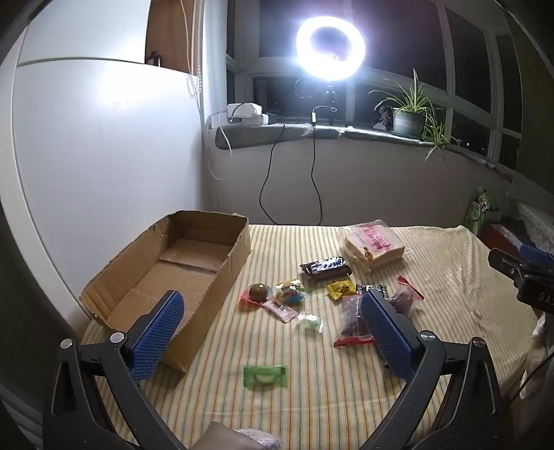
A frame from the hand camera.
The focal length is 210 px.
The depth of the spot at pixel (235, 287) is 30.6 cm.
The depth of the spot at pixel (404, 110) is 59.8 cm.
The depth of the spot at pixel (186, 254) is 36.0 cm.
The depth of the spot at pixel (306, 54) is 57.4 cm.
